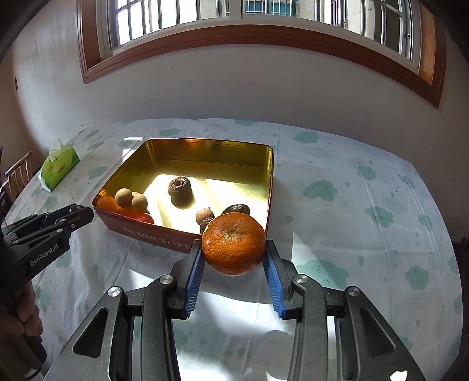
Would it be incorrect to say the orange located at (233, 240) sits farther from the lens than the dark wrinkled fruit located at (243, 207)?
yes
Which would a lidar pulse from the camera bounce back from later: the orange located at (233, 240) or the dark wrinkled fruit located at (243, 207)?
the dark wrinkled fruit
